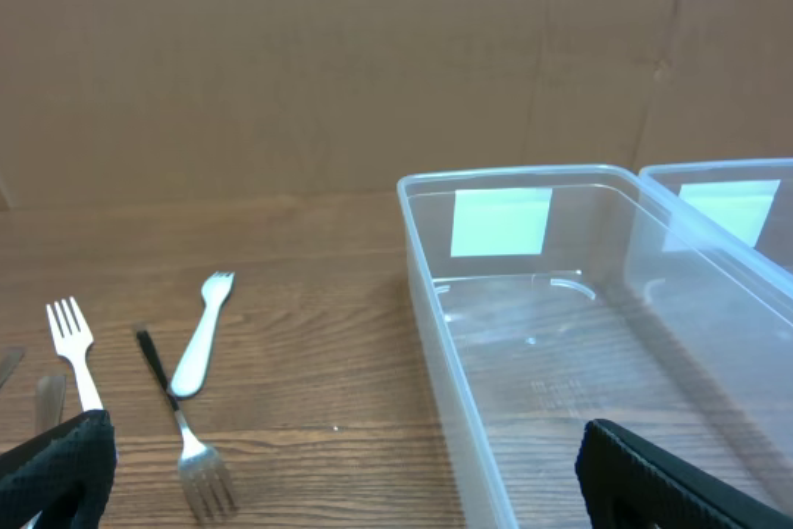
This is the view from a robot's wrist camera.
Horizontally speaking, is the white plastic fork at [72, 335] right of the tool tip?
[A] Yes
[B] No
B
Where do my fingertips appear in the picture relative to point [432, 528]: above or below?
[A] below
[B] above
B
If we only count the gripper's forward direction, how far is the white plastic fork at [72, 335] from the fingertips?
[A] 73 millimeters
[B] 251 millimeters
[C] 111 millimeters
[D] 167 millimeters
B
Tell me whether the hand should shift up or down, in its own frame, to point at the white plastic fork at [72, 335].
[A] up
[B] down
B
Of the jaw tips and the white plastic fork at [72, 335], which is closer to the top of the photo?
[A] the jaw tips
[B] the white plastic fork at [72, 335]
B
